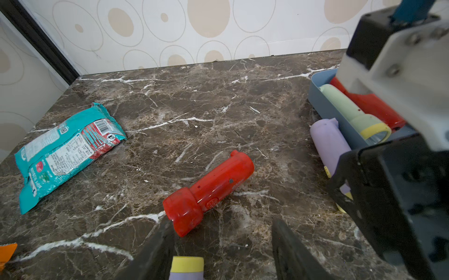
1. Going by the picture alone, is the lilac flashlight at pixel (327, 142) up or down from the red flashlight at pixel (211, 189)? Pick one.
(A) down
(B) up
(B) up
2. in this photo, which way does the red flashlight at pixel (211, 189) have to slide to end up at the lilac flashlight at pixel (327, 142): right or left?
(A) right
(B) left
(A) right
